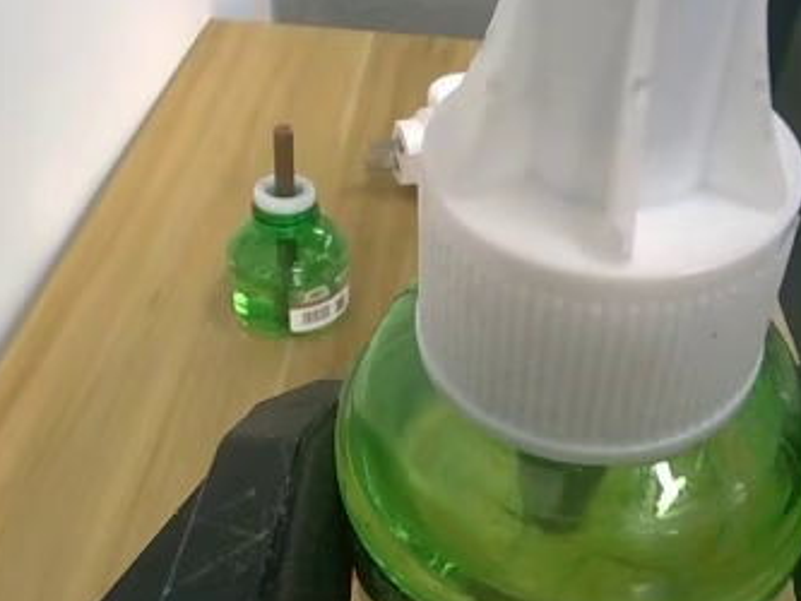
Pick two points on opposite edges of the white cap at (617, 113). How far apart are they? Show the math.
Actual size ≈ 2.2 cm
Opposite edges: (438, 109), (774, 117)
Apparent size = sqrt((774 - 438)^2 + (117 - 109)^2) = 336 px
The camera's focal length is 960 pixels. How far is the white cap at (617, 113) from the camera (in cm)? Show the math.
Distance from the camera = focal length * actual size / apparent size = 960 * 2.2 / 336 = 6.3 cm
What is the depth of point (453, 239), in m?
0.06
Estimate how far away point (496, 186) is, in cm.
6.1
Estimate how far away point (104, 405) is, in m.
0.32
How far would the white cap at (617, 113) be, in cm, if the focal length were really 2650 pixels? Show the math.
Distance from the camera = focal length * actual size / apparent size = 2650 * 2.2 / 336 = 17.4 cm
